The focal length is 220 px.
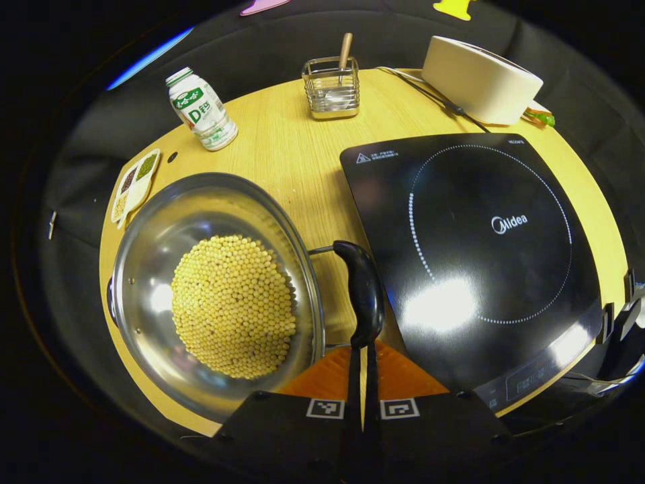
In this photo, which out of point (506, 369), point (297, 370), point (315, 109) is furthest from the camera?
point (315, 109)

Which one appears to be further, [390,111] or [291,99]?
[291,99]

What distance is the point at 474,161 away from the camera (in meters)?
0.164

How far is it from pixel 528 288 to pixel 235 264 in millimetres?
297

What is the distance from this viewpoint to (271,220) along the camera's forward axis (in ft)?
0.611

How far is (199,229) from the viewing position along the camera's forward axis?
239 millimetres

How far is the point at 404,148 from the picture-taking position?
184mm

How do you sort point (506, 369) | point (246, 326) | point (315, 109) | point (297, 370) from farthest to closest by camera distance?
point (315, 109)
point (246, 326)
point (297, 370)
point (506, 369)

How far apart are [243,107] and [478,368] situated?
578mm

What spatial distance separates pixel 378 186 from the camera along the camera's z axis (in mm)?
176

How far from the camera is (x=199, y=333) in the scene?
0.212m

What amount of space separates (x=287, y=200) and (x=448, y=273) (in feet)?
0.644

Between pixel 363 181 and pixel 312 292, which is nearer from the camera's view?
pixel 312 292

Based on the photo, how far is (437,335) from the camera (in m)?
0.129

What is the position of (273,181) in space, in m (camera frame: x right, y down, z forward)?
(-0.066, -0.088, 0.267)

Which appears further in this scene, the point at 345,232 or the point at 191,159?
the point at 191,159

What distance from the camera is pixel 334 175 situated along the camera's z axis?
253 mm

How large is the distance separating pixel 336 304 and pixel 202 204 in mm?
192

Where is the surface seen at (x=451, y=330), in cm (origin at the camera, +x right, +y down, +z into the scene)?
(9.4, 7.6, 12.8)

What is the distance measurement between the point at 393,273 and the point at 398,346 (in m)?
0.086

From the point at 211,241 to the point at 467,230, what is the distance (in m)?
0.272

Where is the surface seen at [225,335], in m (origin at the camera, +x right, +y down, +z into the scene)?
(-0.115, 0.116, 0.206)

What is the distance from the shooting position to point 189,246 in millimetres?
245
